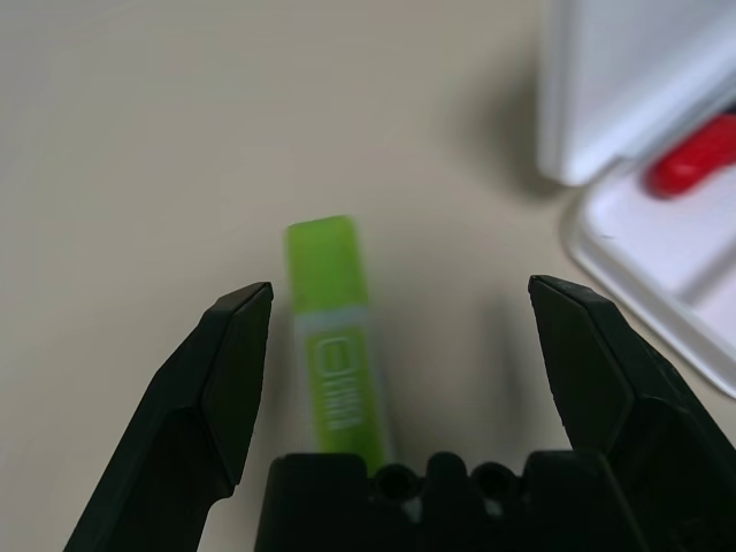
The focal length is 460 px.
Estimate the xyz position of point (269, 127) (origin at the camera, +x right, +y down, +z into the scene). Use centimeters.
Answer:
(-4.1, -6.3, 18.7)

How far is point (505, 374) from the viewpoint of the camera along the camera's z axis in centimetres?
14.3

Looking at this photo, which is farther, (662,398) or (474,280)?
(474,280)

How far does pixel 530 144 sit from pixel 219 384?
0.147 m

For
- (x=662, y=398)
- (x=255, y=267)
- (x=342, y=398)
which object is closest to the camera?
(x=662, y=398)

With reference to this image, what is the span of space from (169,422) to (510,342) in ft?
0.349

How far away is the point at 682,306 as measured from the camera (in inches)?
5.68

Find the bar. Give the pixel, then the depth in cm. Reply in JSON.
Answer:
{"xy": [331, 346], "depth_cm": 13.3}

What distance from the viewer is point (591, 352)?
0.295ft

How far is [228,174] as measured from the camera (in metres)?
0.179

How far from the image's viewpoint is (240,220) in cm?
17.1

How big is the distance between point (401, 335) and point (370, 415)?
33 millimetres

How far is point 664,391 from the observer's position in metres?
0.075

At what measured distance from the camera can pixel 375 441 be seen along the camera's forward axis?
0.122 meters

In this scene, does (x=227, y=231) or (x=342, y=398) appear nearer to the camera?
(x=342, y=398)

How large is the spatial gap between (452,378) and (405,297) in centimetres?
3.1

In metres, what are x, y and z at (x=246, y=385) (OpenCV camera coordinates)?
(-0.027, 0.024, 0.100)

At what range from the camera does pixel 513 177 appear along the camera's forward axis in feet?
0.556
